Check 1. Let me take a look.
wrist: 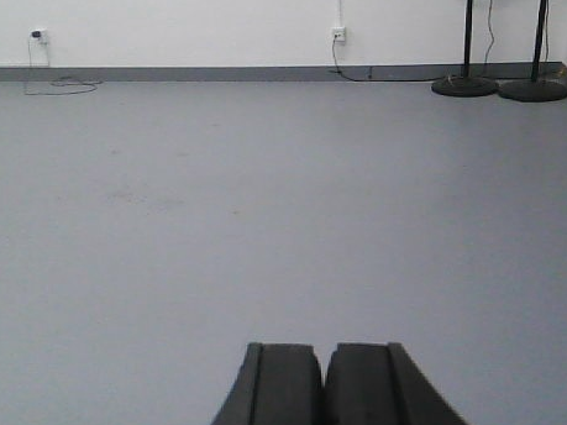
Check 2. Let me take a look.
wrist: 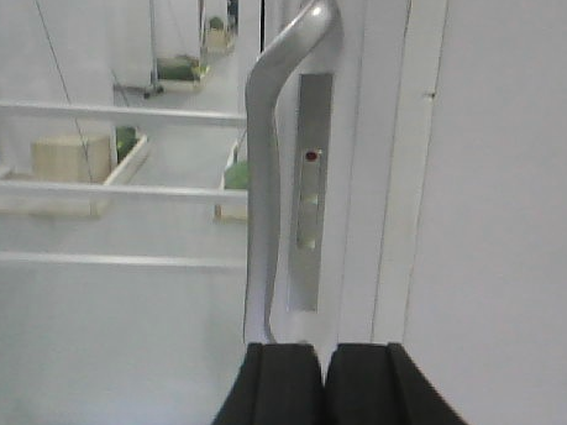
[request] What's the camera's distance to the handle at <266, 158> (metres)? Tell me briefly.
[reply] Approximately 0.44 metres.
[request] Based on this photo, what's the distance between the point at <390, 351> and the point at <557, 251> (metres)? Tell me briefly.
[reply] About 0.48 metres apart.
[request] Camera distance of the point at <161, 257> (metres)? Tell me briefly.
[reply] About 0.54 metres from the camera.
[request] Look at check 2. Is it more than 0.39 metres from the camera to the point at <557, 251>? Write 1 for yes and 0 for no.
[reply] 1
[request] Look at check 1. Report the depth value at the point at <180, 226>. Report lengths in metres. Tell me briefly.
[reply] 2.25 metres from the camera.
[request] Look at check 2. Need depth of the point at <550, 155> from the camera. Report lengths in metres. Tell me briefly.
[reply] Roughly 0.50 metres from the viewpoint.
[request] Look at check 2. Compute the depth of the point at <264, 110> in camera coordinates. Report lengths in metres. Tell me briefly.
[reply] The point at <264, 110> sits about 0.43 metres away.
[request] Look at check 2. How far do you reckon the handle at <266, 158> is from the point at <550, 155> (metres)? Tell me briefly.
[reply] Approximately 0.24 metres.
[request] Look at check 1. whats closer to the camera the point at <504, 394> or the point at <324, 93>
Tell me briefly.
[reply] The point at <504, 394> is closer to the camera.
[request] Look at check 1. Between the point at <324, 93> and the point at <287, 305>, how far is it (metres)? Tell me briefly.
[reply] My estimate is 2.34 metres.
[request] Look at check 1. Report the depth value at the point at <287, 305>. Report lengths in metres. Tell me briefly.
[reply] Roughly 1.74 metres from the viewpoint.
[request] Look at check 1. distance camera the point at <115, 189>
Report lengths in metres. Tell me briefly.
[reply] That's 2.62 metres.
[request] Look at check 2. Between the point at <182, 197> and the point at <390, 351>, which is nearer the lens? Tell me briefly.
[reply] The point at <390, 351> is closer.
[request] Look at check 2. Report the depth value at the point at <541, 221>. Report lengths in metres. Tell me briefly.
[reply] It's about 0.52 metres away.
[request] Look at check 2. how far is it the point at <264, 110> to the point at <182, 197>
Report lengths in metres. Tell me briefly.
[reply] About 0.14 metres, straight-line.
